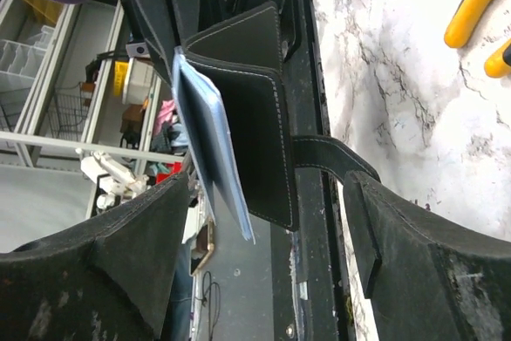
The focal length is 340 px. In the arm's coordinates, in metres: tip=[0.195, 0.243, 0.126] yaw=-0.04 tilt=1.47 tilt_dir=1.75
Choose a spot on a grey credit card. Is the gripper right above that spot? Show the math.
Grey credit card: pixel (211, 151)
Spot straight below the gripper: (458, 206)
Offset right in the picture: about -0.031 m
Offset up in the picture: about 0.023 m
Picture right, in the arm's axes = (cos(yaw), sin(yaw)) = (cos(-0.04), sin(-0.04)) = (0.999, -0.040)
Picture up, in the arm's axes = (-sin(yaw), cos(yaw)) = (0.040, 0.999)
Move = offset right * picture right + offset up * picture up = -0.031 * (0.999, -0.040) + 0.023 * (0.040, 0.999) = (-0.030, 0.024) m
Target = tip + move = (0.195, 0.243) + (-0.030, 0.024) = (0.165, 0.267) m
Length of the move = sqrt((-0.030)^2 + 0.024^2) = 0.038 m
Lined up (within 0.02 m)? 0.038 >= 0.02, so no
